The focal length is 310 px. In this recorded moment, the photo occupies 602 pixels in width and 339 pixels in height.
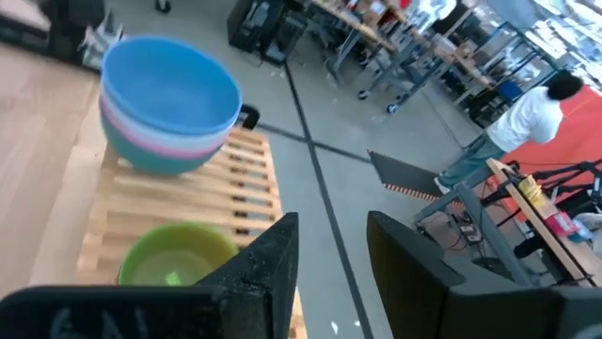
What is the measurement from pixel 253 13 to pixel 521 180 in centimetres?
266.5

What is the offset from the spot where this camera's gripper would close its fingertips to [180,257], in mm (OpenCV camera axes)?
(-143, 74, 218)

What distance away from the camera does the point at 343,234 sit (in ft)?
7.017

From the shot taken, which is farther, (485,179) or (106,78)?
(485,179)

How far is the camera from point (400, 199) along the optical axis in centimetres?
289.3

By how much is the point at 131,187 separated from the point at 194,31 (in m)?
2.812

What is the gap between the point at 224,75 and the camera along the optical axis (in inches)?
16.21

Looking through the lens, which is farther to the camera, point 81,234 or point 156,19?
point 156,19

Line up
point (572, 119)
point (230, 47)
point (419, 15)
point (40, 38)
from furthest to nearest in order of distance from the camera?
point (572, 119) → point (419, 15) → point (230, 47) → point (40, 38)

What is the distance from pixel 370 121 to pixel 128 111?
11.608 ft

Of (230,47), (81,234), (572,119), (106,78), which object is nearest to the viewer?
(106,78)

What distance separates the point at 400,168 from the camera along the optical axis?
3.321 meters

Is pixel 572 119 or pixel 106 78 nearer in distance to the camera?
pixel 106 78

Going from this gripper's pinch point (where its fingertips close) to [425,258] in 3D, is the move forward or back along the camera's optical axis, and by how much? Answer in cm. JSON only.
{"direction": "back", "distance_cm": 4.0}

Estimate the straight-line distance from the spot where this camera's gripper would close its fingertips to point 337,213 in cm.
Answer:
216.6

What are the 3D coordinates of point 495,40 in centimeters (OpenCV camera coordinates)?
(353.1, -240.2, 552.6)

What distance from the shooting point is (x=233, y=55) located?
2876 millimetres

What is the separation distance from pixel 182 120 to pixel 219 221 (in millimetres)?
146

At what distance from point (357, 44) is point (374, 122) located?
1649 mm

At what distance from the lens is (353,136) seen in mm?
3181

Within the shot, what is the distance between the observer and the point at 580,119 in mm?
3707

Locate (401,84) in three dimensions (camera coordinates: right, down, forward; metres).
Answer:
(1.437, -1.280, 4.430)

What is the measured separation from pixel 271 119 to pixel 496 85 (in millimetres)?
5189

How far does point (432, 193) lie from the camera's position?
11.064 feet

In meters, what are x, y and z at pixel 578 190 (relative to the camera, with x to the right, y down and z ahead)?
(2.287, 0.155, 2.494)

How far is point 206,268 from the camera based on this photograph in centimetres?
33.8

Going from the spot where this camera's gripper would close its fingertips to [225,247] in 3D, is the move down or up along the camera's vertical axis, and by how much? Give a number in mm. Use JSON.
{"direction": "down", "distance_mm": 63}
